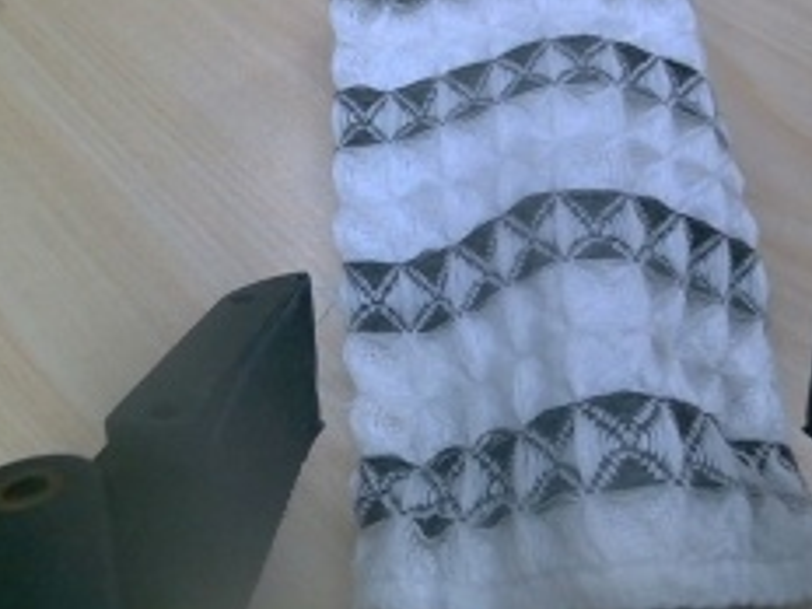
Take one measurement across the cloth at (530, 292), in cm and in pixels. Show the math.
True size ≈ 6.6 cm
Endpoints: (348, 303), (764, 279)
Size in the image = √((764 - 348)² + (303 - 279)²) = 417 px
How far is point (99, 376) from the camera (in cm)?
14.2
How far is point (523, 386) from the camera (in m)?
0.104
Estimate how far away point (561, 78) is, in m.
0.129
